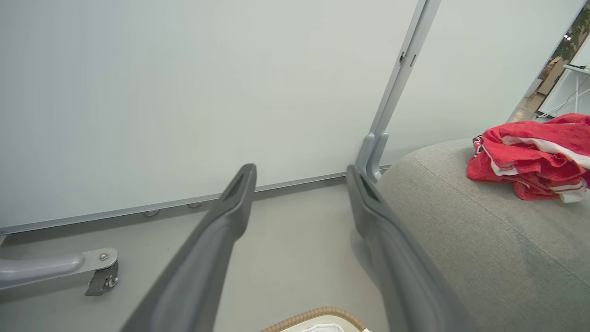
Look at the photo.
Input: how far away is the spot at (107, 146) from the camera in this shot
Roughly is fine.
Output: Approx. 0.43 metres
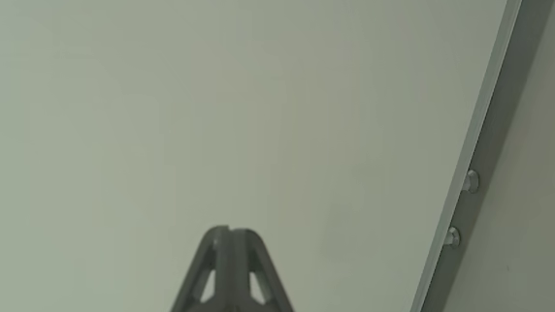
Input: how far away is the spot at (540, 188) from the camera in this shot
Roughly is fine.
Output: Approx. 0.70 metres
